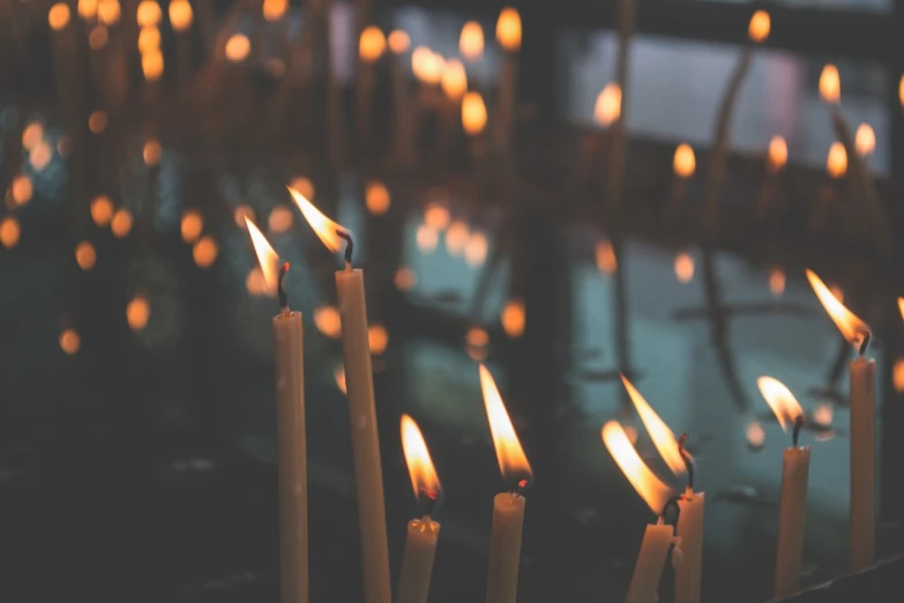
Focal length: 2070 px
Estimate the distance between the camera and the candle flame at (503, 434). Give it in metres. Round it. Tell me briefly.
Around 0.56 m.

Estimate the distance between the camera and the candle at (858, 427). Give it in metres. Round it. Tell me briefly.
Around 0.61 m.

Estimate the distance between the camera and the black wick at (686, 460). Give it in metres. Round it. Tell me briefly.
Around 0.55 m.

